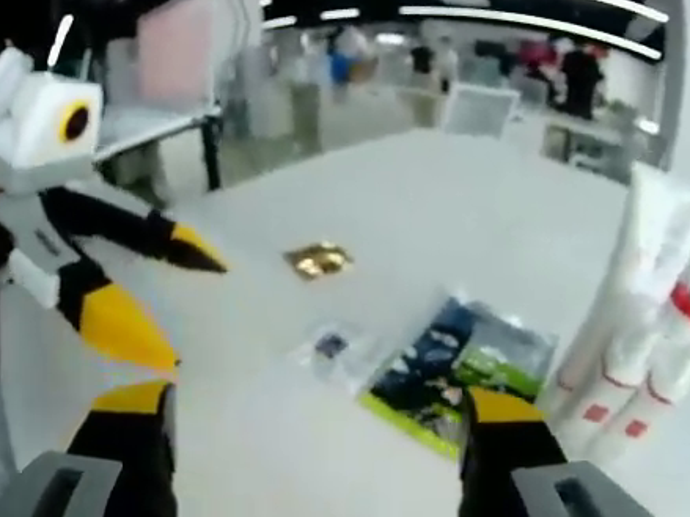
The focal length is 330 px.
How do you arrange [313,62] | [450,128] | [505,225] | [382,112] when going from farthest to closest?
[313,62]
[382,112]
[450,128]
[505,225]

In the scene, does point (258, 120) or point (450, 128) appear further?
point (258, 120)

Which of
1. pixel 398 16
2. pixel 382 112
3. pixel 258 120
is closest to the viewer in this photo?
pixel 382 112

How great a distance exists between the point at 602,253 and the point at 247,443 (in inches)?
20.32

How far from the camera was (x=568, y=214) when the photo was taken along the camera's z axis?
1.667ft

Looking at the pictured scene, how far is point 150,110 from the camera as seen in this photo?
60.5cm

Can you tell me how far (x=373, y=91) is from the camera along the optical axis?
95.02 inches

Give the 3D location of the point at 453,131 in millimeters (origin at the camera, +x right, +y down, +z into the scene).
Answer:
(581, -658, 1604)

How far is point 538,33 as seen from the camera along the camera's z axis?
3482mm

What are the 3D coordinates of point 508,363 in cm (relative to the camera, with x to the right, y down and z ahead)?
(13.8, 8.9, 24.7)

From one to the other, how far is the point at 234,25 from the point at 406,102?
9.062ft

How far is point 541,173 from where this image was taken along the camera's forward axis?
700 mm

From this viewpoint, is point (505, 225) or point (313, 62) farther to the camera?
point (313, 62)

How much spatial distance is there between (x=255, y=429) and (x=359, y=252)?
0.796ft

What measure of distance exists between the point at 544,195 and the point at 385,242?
39.9cm

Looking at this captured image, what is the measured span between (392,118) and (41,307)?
2.602 meters

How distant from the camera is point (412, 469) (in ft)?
0.597

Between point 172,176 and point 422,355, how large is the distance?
201.4 cm

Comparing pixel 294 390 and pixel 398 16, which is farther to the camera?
pixel 398 16

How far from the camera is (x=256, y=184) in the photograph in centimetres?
57.7

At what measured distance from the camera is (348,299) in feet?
1.062

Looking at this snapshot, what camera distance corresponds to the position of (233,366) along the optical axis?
248 mm

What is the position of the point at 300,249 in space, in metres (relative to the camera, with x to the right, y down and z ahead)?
(-0.052, -0.011, 0.397)
